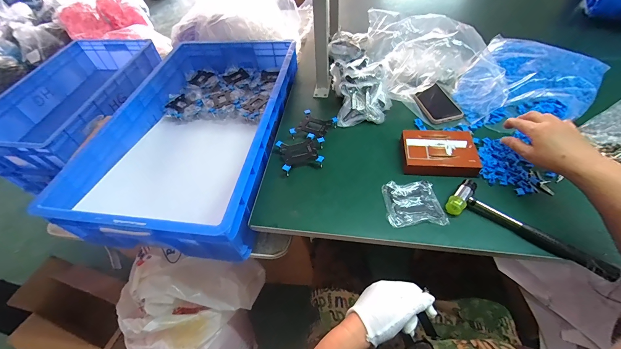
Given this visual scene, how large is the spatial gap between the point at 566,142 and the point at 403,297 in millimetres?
359

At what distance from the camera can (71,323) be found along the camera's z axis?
3.361ft

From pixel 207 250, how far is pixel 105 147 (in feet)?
1.292

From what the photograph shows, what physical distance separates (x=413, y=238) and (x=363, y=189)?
130 millimetres

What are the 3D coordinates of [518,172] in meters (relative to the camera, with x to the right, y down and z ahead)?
(0.412, -0.003, 0.533)

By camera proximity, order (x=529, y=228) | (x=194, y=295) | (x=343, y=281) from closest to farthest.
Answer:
(x=529, y=228) → (x=343, y=281) → (x=194, y=295)

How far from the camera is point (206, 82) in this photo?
2.827 ft

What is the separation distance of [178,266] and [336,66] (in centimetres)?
68.7

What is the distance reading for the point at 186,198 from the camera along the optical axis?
743mm

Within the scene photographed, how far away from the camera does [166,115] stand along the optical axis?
0.779 metres

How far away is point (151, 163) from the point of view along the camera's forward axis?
2.357ft

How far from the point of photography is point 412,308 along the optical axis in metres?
0.378

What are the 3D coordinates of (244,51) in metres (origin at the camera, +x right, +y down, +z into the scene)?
(-0.210, -0.391, 0.857)

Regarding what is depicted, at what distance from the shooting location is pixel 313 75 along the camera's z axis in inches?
31.17

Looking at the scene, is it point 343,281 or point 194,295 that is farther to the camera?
point 194,295

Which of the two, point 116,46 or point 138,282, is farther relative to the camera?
point 116,46

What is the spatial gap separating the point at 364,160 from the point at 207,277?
0.542 m

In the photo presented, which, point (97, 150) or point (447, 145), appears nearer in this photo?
point (447, 145)

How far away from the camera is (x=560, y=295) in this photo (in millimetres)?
757

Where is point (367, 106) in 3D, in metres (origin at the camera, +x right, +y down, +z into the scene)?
(0.137, -0.163, 0.649)

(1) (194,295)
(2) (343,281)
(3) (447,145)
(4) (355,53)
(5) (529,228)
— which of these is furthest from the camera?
(4) (355,53)

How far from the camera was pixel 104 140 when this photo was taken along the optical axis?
65.7 cm

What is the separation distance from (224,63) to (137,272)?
0.676 meters
